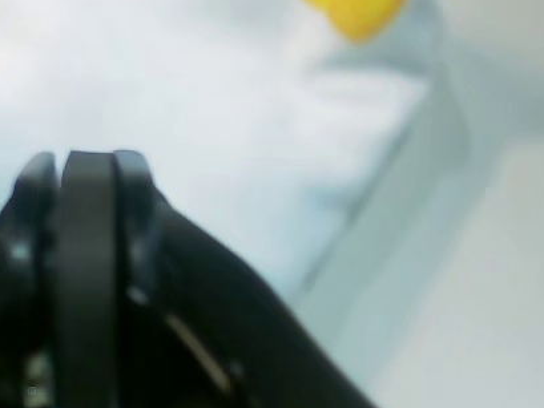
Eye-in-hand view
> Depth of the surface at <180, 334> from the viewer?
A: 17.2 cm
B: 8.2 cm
B
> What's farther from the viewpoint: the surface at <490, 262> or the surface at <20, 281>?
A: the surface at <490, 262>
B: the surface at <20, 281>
A
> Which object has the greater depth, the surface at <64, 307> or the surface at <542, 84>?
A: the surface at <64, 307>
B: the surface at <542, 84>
B
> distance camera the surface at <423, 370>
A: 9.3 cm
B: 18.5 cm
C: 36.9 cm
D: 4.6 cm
B
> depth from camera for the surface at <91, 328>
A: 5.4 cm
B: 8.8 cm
B
